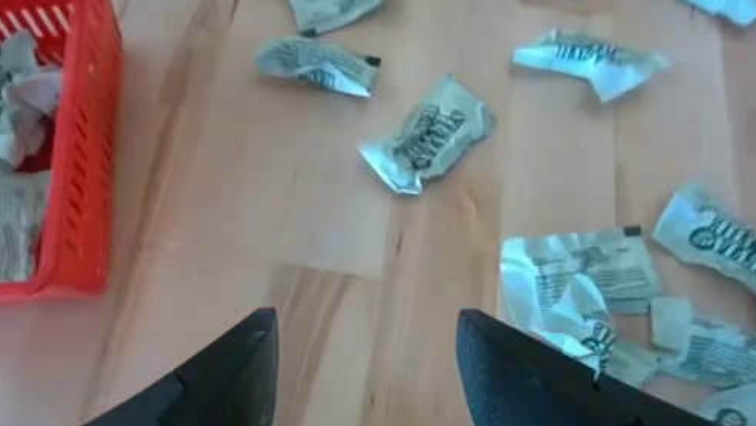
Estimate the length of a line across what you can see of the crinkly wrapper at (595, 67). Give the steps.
Actual size ≈ 4.9 cm
Opposite edges: (524, 47), (644, 81)
Size in pixels = sqrt((644 - 524)^2 + (81 - 47)^2) = 125 px
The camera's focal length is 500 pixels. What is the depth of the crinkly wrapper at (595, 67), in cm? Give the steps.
Depth = focal length * actual size / size in pixels = 500 * 4.9 / 125 = 19.6 cm
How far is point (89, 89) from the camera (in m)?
0.178
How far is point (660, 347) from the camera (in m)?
0.171
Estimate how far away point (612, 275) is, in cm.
17.9
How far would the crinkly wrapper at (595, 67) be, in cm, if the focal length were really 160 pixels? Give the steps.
Depth = focal length * actual size / size in pixels = 160 * 4.9 / 125 = 6.3 cm
